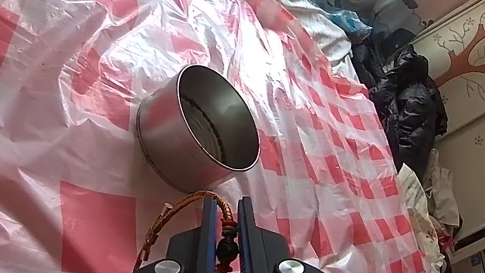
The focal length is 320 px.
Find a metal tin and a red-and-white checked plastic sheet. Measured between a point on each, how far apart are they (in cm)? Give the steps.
Metal tin: pixel (203, 116), depth ≈ 31.1 cm
Red-and-white checked plastic sheet: pixel (4, 3), depth ≈ 16.9 cm
Difference across the image ≈ 15.3 cm
Depth difference = 31.1 − 16.9 = 14.2 cm
Straight-line distance = √(difference across the image² + depth difference²) = √(15.3² + 14.2²) = 20.9 cm
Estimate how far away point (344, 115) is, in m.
0.843
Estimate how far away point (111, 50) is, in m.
0.248
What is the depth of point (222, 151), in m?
0.305
